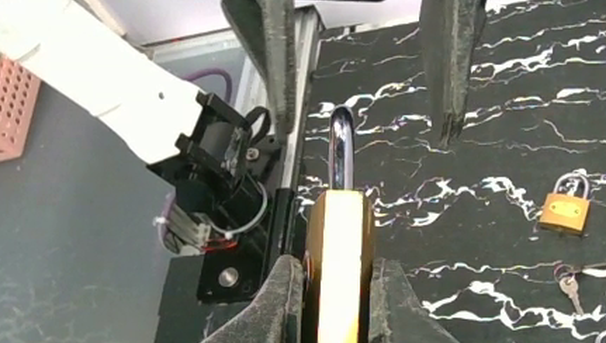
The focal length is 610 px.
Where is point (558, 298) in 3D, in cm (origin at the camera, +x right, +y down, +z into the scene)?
(20.9, 10.4, 47.3)

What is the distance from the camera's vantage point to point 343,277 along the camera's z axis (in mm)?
131

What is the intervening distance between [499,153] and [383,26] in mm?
256

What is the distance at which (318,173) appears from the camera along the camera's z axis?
650mm

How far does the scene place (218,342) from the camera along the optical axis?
9.3 centimetres

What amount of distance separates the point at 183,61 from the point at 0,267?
1.121 feet

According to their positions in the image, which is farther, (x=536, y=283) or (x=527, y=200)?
(x=527, y=200)

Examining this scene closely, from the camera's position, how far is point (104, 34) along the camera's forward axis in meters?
0.489

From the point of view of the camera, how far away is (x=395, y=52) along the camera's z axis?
71.1 centimetres

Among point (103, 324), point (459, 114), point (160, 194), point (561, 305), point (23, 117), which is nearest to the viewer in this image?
point (459, 114)

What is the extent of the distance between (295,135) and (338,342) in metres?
0.572

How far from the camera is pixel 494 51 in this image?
0.655 metres

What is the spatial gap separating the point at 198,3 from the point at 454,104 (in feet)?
2.376

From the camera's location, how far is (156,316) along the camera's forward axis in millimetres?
620

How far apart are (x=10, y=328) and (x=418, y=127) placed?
49.0cm

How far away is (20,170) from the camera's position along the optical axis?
84.4 cm

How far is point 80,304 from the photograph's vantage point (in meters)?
0.670

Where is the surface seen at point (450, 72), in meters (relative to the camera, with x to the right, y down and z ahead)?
(0.040, -0.027, 0.162)

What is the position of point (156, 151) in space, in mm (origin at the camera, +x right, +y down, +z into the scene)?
(-120, -16, 527)

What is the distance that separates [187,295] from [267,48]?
49.2 cm

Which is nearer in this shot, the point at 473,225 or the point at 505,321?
the point at 505,321

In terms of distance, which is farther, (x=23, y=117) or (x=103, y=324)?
(x=23, y=117)

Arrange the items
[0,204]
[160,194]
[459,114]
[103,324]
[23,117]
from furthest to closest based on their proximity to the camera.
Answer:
[23,117]
[0,204]
[160,194]
[103,324]
[459,114]
